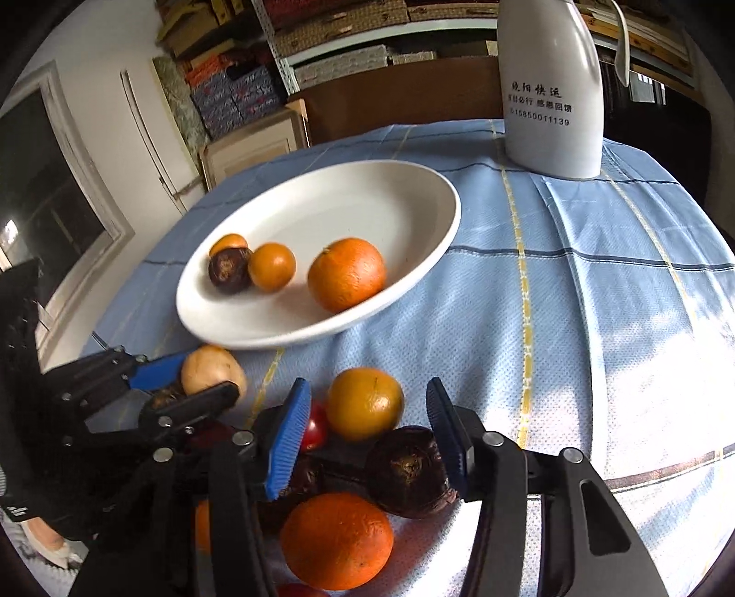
Distance of the blue checked tablecloth near (573,321) from the lens, in mm? Around 140mm.
How far from the camera would you say the yellow-orange fruit near (364,404) is, in mm? Around 115mm.
Quick one: depth of the small red tomato near (315,429), in mm? Around 124mm.
Estimate the camera's range to the large mandarin near (337,540). [mm] Around 73mm.
Estimate the camera's range to the surface at (153,386). [mm] Around 136mm.
Camera distance of the surface at (289,278), in mm? Around 204mm.
Please report how much more distance separates the camera from the surface at (226,167) than from the surface at (294,87). [mm] Around 242mm.
What's the 3D distance the yellow-orange fruit near (364,404) to the surface at (243,450), in mm? Around 58mm.
